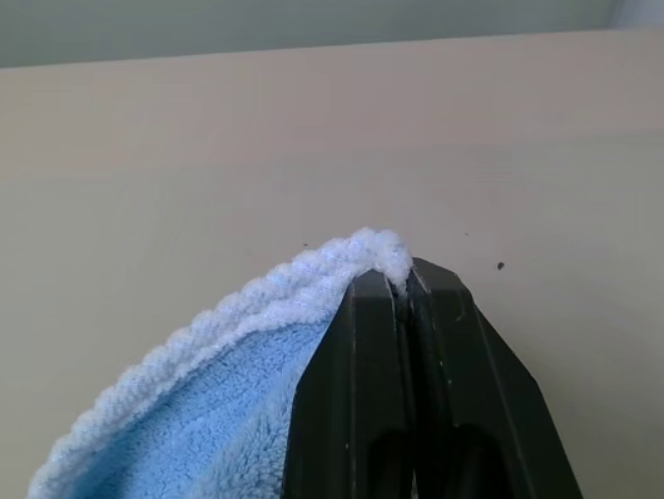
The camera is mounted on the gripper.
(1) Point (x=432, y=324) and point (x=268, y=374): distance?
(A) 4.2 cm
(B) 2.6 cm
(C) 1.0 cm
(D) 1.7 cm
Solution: A
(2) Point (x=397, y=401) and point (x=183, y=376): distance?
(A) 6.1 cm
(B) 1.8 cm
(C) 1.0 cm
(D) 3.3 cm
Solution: A
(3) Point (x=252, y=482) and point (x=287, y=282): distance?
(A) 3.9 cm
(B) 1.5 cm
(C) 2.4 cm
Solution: A
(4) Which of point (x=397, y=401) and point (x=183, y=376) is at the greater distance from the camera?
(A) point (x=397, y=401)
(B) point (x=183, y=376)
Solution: B
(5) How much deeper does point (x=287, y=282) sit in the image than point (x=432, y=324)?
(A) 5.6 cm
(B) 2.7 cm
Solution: B
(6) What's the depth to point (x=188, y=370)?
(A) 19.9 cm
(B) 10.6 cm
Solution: B
